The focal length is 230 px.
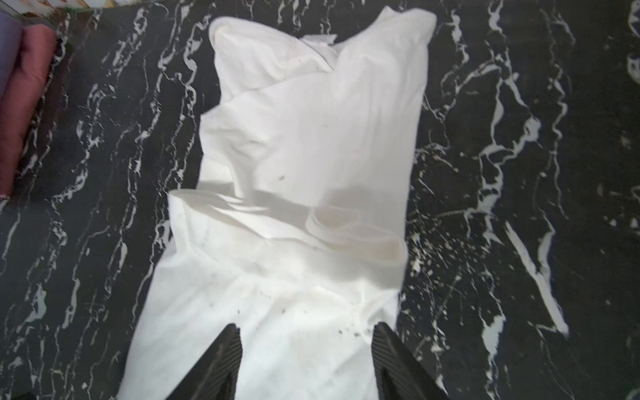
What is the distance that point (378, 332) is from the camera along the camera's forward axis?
8.9cm

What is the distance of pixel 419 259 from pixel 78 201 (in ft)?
1.32

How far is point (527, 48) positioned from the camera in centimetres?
22.6

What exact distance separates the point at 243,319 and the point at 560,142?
12.09 inches

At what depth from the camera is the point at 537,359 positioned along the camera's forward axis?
6.96 inches

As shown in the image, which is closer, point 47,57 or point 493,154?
point 493,154

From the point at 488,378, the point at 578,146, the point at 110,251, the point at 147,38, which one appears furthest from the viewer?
the point at 147,38

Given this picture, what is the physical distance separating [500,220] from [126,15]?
53.3 cm

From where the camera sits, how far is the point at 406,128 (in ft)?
0.71

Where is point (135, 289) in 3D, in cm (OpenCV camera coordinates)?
(-20.1, 9.1, 23.8)

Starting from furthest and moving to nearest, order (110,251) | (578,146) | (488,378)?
(110,251) → (578,146) → (488,378)

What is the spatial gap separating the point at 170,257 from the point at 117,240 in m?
0.08

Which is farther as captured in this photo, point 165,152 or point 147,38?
point 147,38

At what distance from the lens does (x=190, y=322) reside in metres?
0.22

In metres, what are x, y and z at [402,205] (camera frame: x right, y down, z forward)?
(0.074, 0.004, 0.213)

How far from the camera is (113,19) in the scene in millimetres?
333

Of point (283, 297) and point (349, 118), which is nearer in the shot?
point (283, 297)

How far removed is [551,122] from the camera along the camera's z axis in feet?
0.69

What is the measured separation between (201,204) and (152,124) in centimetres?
14.9

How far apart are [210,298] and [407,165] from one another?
0.22 meters

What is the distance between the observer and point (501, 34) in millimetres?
233

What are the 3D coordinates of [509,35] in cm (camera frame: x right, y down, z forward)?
(17.9, -14.6, 23.1)

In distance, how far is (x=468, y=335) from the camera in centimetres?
18.6
